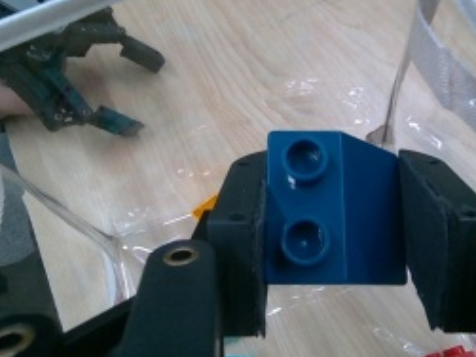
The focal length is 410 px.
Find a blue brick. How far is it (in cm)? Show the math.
Location: (332, 215)
Edge pixels: (335, 131), (335, 283)
Span in the image = 283 − 131 = 152 px
Physical span ≈ 3.0 cm
Depth = focal length × physical span ÷ span in the image = 410 × 3.0 ÷ 152 = 8.1 cm
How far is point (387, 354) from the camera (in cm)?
28.2
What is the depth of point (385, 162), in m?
0.10
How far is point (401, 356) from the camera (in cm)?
28.1
